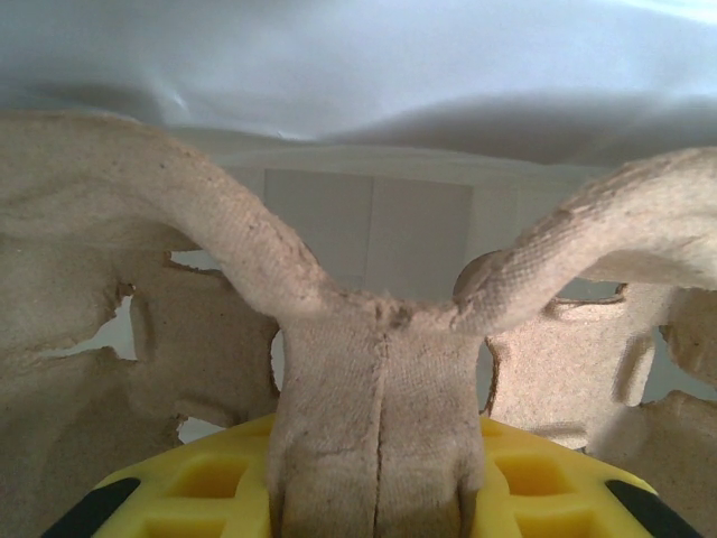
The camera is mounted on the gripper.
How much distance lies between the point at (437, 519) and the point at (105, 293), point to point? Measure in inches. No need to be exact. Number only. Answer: 3
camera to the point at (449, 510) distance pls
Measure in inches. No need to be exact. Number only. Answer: 2
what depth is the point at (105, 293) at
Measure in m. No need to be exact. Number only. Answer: 0.10
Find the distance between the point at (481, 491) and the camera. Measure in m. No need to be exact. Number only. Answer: 0.06
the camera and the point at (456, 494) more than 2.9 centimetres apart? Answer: Yes.
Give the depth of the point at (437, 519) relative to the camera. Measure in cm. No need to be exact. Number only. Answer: 6
